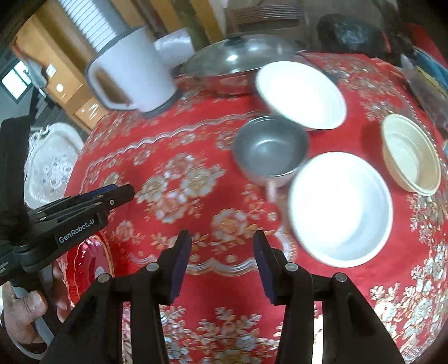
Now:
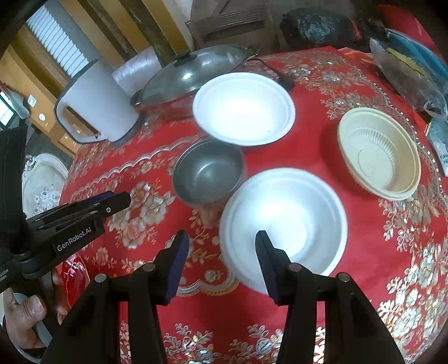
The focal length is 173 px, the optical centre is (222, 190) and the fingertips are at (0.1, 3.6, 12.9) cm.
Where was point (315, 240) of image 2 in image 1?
[362, 223]
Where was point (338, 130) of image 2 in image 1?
[382, 129]
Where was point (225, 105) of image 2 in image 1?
[283, 88]
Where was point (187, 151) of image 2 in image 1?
[248, 123]
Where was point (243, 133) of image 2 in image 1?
[302, 117]
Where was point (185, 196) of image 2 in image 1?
[246, 167]
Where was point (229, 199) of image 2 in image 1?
[296, 175]
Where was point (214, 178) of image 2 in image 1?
[278, 153]
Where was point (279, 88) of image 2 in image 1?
[330, 83]
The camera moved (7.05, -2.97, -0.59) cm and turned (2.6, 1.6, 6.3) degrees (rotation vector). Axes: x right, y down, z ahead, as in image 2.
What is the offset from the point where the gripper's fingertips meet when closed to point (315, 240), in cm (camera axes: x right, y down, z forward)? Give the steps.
In image 1: (362, 223)
Lens distortion: too large to triangulate
Depth by eye ≈ 17.2 cm
Right of the camera ≈ 10.7 cm
Down from the camera ≈ 5.8 cm
Offset = (right, down, depth) - fingertips = (10.7, 5.8, 17.2) - (0.1, 3.6, 12.9) = (10.6, 2.2, 4.3) cm
Would the fingertips close on that exact spot? no
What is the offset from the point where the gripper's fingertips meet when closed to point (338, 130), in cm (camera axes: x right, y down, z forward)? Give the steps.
In image 1: (382, 129)
Lens distortion: too large to triangulate
Depth by eye ≈ 17.5 cm
Right of the camera ≈ 15.0 cm
Down from the camera ≈ -7.7 cm
Offset = (right, down, depth) - fingertips = (15.0, -7.7, 17.5) - (0.1, 3.6, 12.9) = (14.9, -11.3, 4.6) cm
Would the fingertips close on that exact spot? no
